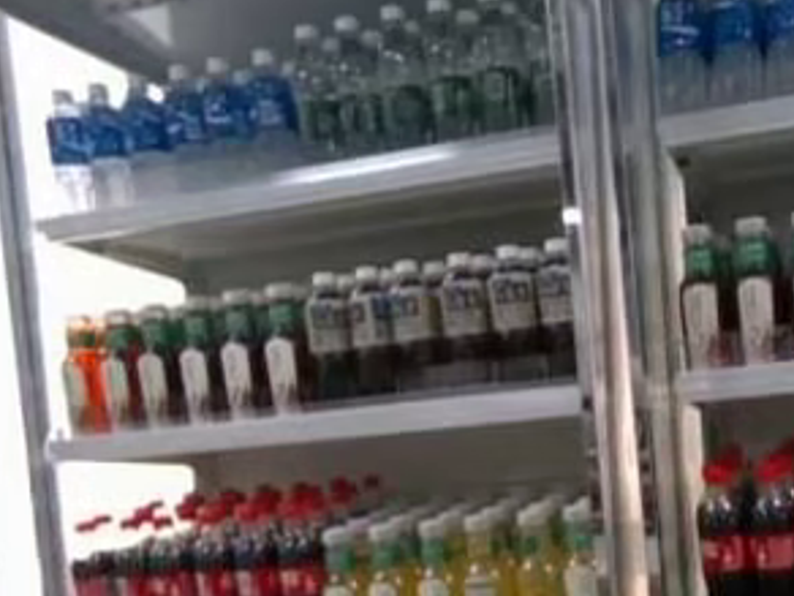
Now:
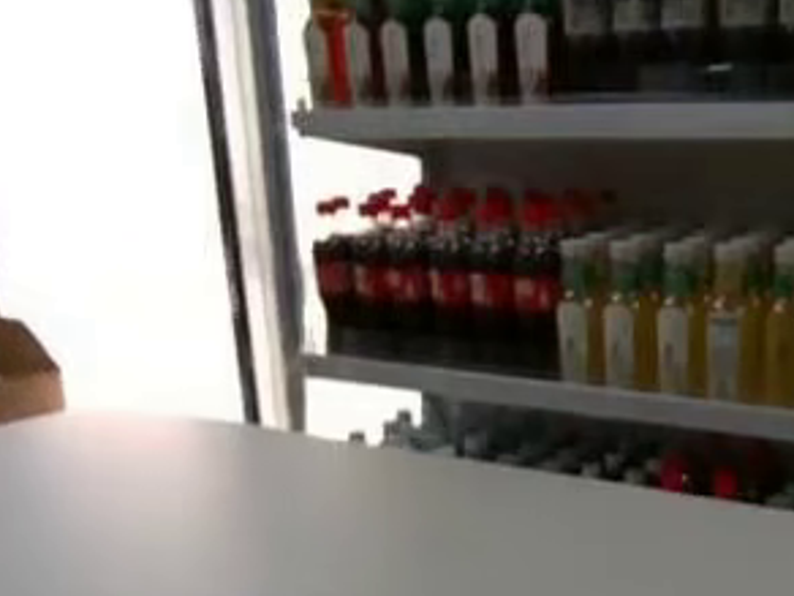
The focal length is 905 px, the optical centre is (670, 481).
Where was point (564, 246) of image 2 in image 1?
[326, 535]
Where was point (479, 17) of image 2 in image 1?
[232, 345]
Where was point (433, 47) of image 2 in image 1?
[189, 373]
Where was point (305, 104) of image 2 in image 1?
[64, 433]
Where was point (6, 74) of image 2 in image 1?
out of view
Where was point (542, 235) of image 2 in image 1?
[305, 527]
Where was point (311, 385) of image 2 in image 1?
out of view
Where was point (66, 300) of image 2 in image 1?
out of view
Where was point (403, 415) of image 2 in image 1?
out of view
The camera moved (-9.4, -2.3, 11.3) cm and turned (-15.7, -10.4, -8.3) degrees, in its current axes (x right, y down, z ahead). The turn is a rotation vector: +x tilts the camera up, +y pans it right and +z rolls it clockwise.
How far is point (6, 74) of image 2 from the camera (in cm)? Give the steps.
Same point in image 1: out of view, so can't triangulate
Estimated depth ≈ 242.6 cm
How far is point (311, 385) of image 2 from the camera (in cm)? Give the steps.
Same point in image 1: out of view, so can't triangulate
Estimated depth ≈ 228.8 cm
